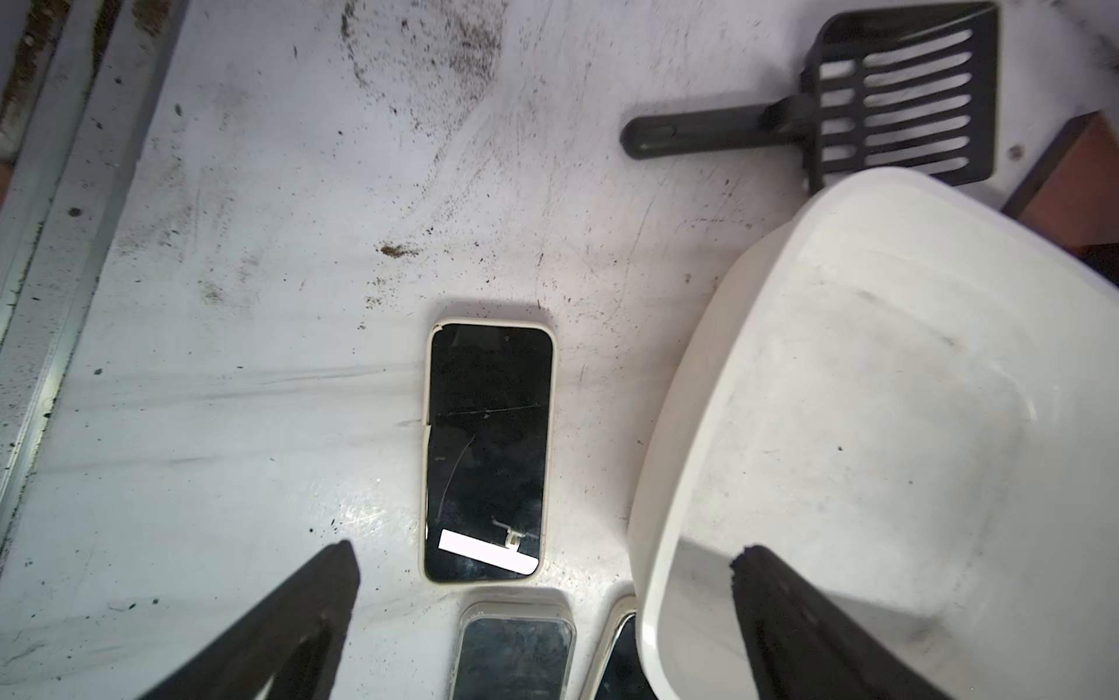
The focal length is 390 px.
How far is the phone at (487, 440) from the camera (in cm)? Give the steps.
Real span: about 15.2 cm
Edge pixels: (480, 581), (493, 321)
Span in pixels = sqrt((493 - 480)^2 + (581 - 321)^2) = 260 px
Distance = focal length * real span / span in pixels = 390 * 15.2 / 260 = 22.8 cm
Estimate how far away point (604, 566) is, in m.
0.26
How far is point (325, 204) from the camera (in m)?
0.21
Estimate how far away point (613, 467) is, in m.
0.26
